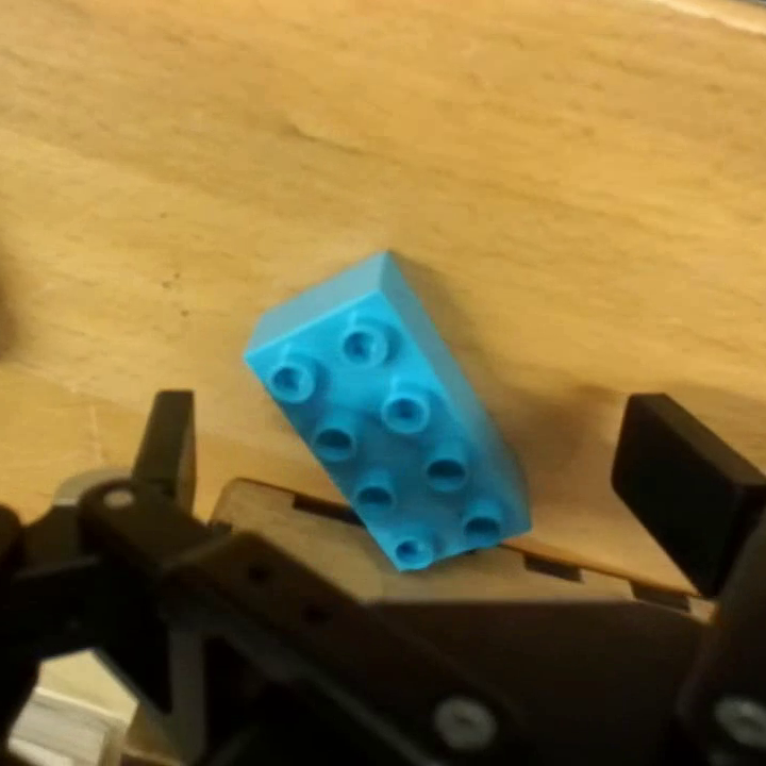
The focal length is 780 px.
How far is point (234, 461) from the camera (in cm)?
19.4
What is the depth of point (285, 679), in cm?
7.9
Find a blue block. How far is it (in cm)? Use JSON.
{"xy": [347, 354], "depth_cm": 14.5}
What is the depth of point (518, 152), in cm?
14.1
